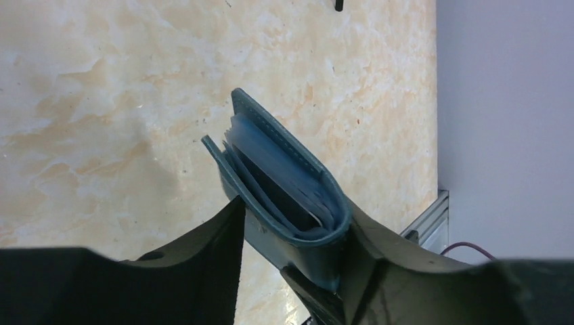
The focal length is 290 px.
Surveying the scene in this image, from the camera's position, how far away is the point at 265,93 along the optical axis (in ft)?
0.961

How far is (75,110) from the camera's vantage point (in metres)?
0.183

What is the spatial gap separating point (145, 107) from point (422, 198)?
22.70 inches

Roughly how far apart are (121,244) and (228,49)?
0.180 metres

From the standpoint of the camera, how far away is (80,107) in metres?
0.185

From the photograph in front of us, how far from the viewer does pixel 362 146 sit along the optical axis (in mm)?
433

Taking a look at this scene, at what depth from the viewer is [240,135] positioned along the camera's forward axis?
142mm

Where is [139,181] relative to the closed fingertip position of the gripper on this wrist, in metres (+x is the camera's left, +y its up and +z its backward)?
(0.112, 0.006, -0.064)

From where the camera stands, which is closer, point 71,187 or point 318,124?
point 71,187

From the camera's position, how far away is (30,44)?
0.542ft

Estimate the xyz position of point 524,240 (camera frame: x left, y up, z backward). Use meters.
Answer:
(-0.521, -0.175, -0.646)

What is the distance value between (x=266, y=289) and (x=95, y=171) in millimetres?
207

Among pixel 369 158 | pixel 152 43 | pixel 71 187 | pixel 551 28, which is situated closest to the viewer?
pixel 71 187

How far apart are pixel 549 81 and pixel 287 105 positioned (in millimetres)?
548

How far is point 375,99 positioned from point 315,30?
0.160m

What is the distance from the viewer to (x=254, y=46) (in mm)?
278

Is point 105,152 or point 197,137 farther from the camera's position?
point 197,137

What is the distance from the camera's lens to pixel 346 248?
0.364 ft

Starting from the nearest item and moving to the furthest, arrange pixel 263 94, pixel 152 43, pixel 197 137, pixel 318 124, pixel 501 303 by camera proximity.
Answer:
pixel 501 303
pixel 152 43
pixel 197 137
pixel 263 94
pixel 318 124

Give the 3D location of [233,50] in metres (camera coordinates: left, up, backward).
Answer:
(0.053, 0.101, -0.262)

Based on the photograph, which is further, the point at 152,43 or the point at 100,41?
the point at 152,43

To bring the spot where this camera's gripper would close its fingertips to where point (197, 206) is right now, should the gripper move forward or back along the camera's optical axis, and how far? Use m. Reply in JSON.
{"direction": "forward", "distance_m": 0.100}

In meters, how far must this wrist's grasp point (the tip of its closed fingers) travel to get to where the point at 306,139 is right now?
0.200

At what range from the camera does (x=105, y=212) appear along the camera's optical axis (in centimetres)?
19.9

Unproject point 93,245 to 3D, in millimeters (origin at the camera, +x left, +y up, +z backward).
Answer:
(134, -56, -196)

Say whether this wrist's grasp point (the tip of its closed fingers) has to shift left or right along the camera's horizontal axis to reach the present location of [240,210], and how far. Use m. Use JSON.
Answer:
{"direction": "left", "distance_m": 0.022}

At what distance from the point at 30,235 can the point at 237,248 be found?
0.473ft
